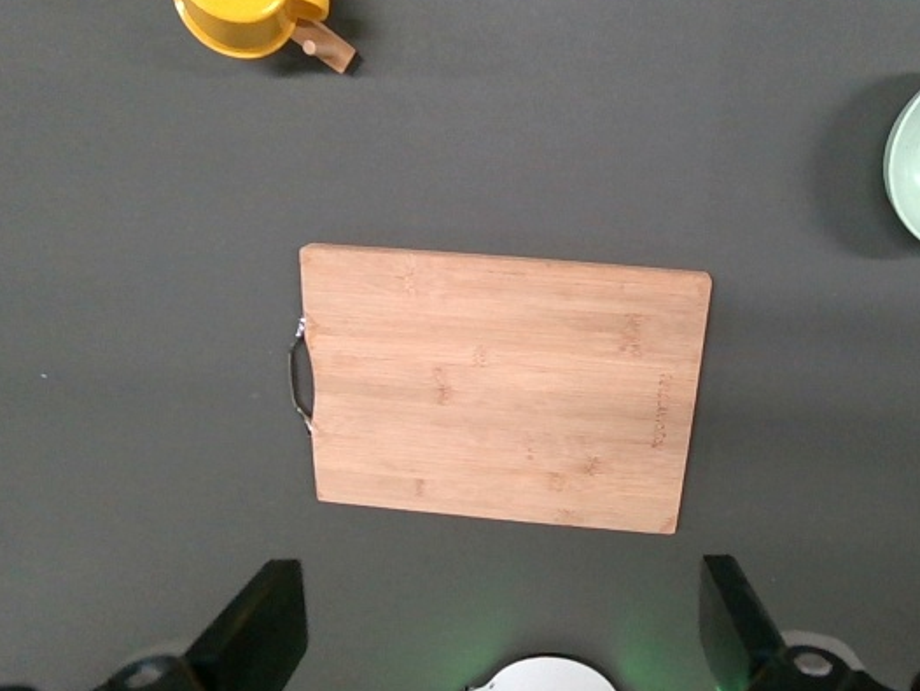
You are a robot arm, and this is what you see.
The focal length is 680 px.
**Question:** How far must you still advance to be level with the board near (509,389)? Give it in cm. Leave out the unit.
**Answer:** 40.8

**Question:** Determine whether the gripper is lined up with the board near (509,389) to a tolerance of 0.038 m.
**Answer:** yes

